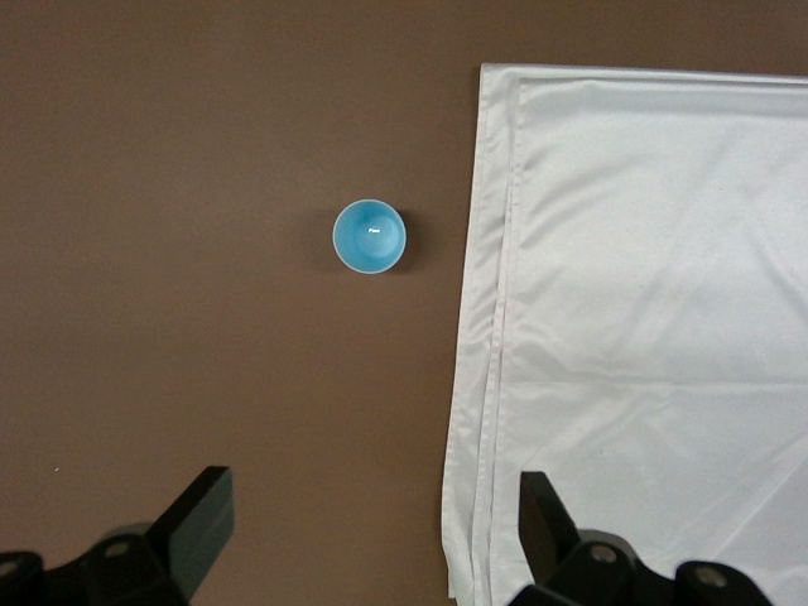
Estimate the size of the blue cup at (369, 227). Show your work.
Actual size ≈ 8.3 cm
Opposite edges: (369, 200), (369, 273)
Apparent size = 273 - 200 = 73 px
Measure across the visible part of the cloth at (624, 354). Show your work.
Actual size ≈ 57.2 cm
Opposite edges: (624, 70), (624, 537)
Apparent size = 537 - 70 = 467 px
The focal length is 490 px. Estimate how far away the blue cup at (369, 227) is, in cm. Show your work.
Depth = focal length · actual size / apparent size = 490 · 8.3 / 73 = 55.7 cm
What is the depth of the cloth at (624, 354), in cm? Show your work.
Depth = focal length · actual size / apparent size = 490 · 57.2 / 467 = 60.0 cm
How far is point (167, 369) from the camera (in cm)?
62.5
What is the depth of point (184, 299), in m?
0.611
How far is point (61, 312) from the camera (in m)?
0.620
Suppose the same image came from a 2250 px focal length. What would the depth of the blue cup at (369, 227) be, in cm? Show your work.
Depth = focal length · actual size / apparent size = 2250 · 8.3 / 73 = 255.8 cm
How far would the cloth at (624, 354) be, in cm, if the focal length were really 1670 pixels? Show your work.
Depth = focal length · actual size / apparent size = 1670 · 57.2 / 467 = 204.5 cm
